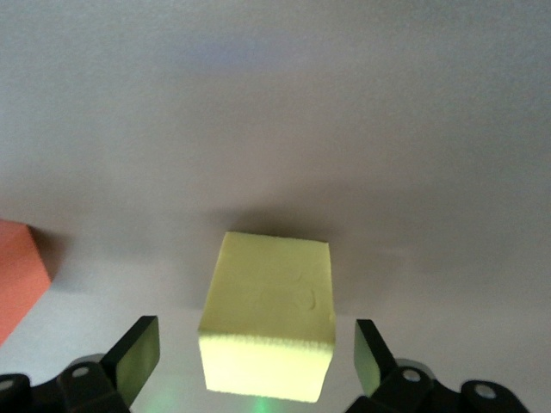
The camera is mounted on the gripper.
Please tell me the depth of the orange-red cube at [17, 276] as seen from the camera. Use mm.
~205 millimetres.
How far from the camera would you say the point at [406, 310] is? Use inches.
~8.6 inches.
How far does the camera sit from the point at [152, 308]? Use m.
~0.245 metres.
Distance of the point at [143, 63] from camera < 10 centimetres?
No.
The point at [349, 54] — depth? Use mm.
~127 millimetres.
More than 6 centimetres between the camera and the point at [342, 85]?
Yes.
